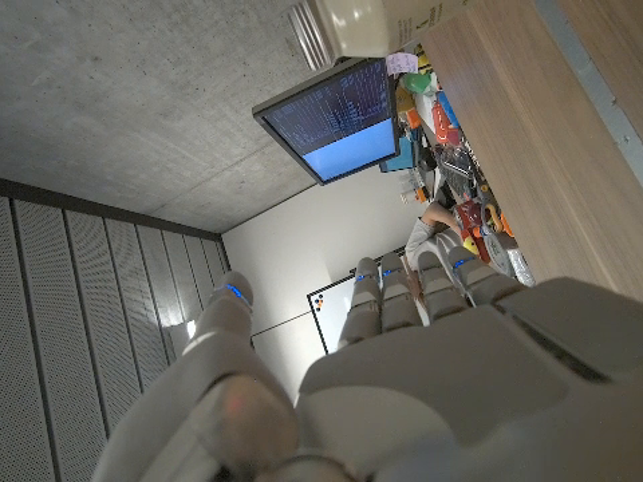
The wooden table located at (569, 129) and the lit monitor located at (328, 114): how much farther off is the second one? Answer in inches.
25.1 inches
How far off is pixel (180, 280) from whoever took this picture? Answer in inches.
79.2 inches
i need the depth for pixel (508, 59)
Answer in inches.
12.1 inches
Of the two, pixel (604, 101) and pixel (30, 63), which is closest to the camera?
pixel (604, 101)
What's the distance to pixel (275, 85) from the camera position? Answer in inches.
54.6 inches
